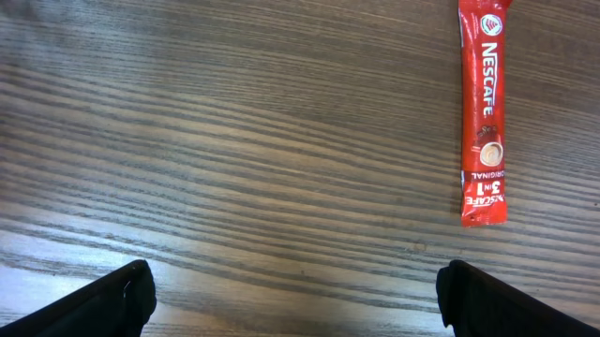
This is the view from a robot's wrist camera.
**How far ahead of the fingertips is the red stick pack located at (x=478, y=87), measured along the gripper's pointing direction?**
Roughly 13.1 centimeters.

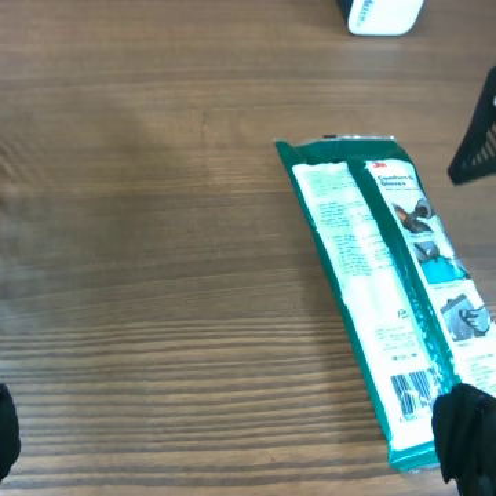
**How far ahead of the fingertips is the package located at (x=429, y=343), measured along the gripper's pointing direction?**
Roughly 18.4 centimeters.

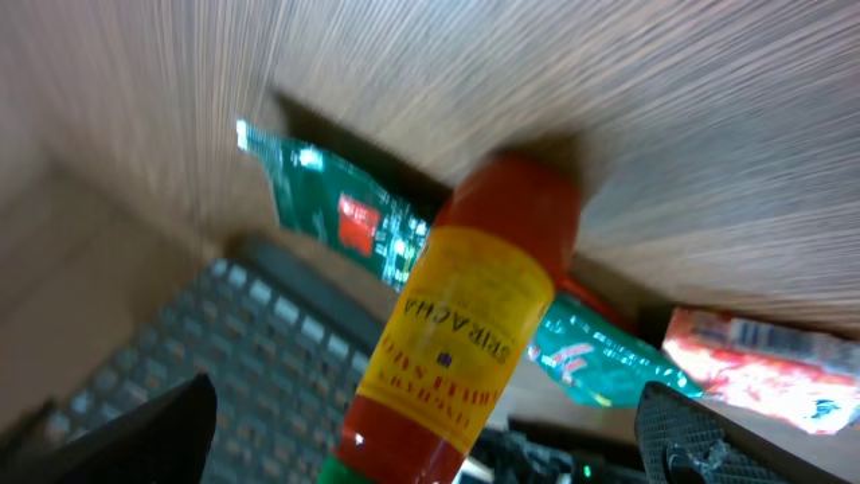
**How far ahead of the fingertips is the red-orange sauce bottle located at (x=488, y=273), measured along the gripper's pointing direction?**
Roughly 7.1 centimeters.

